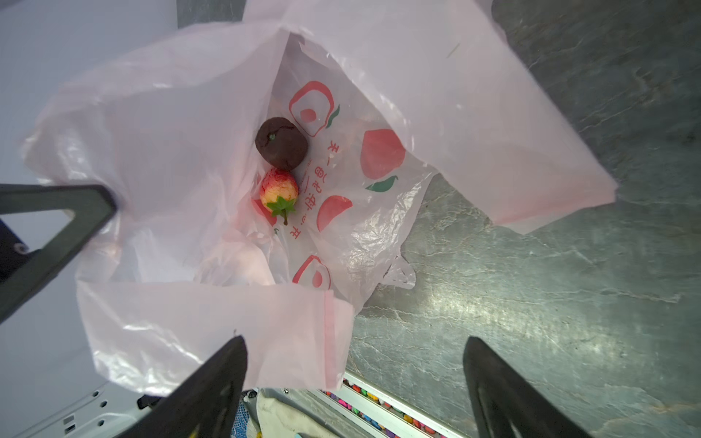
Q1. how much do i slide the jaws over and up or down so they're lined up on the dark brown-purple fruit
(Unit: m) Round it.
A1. Slide 0.09 m left and 0.03 m up.

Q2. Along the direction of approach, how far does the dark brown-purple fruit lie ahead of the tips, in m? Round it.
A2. Still 0.23 m.

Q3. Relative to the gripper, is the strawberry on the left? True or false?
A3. True

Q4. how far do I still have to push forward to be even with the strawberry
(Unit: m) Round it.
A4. The strawberry: 0.22 m.

